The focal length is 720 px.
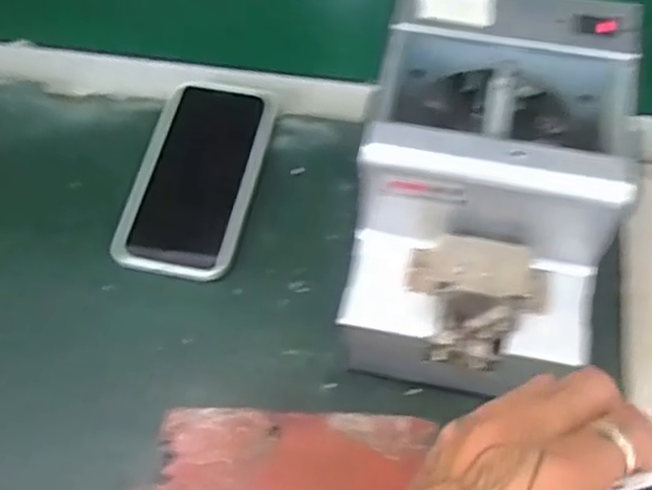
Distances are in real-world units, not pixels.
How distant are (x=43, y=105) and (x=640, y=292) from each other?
0.439 m

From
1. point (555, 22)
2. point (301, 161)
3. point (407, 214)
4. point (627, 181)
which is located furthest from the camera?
point (301, 161)

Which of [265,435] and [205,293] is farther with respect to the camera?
[205,293]

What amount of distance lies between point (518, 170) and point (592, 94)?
0.308 ft

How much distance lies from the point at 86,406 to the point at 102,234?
113 millimetres

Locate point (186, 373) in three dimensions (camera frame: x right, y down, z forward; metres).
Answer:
(-0.084, 0.077, 0.439)

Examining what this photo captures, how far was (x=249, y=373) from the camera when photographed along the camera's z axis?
441 millimetres

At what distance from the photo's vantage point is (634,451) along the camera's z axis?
26.3cm

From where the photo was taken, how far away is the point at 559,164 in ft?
1.064

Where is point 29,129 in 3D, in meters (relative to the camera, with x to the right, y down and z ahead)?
(-0.218, -0.085, 0.537)

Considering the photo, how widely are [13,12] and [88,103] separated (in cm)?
25.4

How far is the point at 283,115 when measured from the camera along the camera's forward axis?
513 millimetres

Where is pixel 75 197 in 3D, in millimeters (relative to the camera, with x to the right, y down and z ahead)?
(-173, -33, 502)

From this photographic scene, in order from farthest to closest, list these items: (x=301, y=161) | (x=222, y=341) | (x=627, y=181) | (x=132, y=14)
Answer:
(x=132, y=14) > (x=301, y=161) > (x=222, y=341) > (x=627, y=181)

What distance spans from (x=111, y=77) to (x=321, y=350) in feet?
0.912

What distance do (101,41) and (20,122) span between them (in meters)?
0.336

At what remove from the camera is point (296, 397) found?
440mm

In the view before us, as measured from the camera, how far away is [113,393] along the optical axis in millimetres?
433

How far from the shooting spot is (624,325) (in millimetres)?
441

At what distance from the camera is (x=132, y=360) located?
0.437m

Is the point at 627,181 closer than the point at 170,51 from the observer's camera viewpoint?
Yes

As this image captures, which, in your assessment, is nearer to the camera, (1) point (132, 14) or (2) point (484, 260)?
(2) point (484, 260)

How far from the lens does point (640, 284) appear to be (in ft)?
1.474
